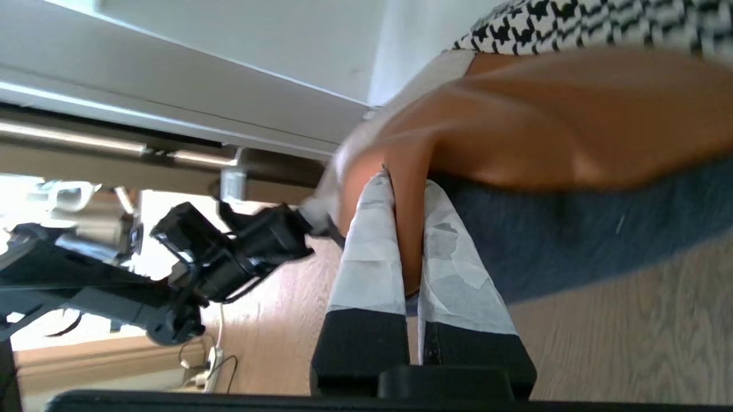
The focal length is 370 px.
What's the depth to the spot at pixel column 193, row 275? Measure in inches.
Maybe 17 inches.

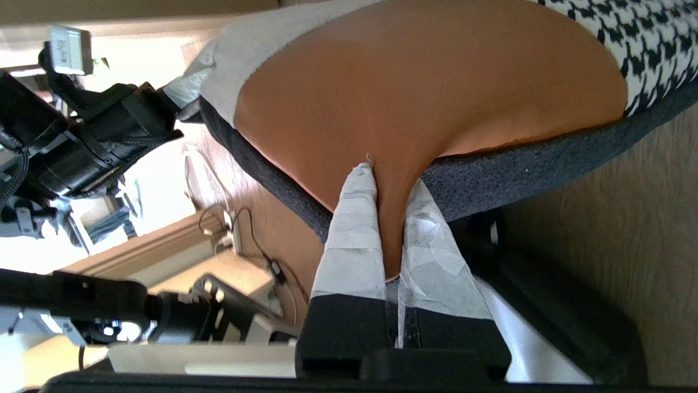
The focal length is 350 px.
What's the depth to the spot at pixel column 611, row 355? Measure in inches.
Maybe 15 inches.

